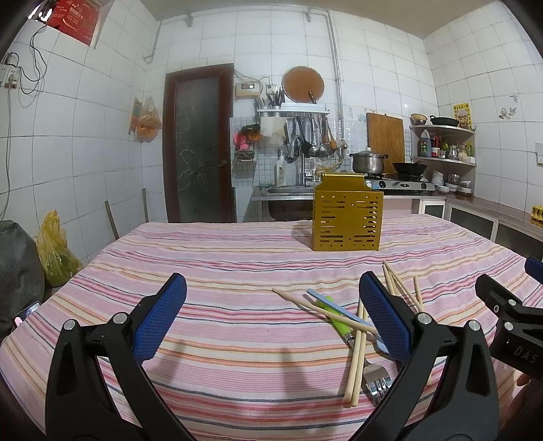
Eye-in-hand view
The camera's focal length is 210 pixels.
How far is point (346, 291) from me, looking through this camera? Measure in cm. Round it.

28 cm

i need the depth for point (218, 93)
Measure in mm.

1565 mm

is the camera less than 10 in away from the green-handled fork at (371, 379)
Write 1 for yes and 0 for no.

1

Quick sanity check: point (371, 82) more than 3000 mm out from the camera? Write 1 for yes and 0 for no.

0

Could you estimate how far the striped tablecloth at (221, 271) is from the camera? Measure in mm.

355 mm

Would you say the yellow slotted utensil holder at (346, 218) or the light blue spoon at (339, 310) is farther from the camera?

The yellow slotted utensil holder

